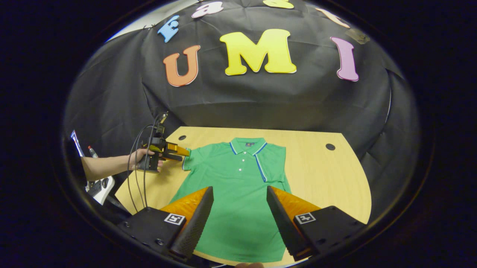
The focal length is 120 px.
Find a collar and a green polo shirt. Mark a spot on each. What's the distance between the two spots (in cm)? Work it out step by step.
Collar: at (239, 148), depth ≈ 55.6 cm
Green polo shirt: at (237, 166), depth ≈ 46.5 cm
Offset across the image ≈ 7.3 cm
Depth offset = 55.6 - 46.5 = 9.1 cm
Total distance = sqrt(offset across the image^2 + depth offset^2) = sqrt(7.3^2 + 9.1^2) = 11.7 cm
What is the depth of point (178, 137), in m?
0.714
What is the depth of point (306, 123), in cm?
59.3
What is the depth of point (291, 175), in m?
0.388
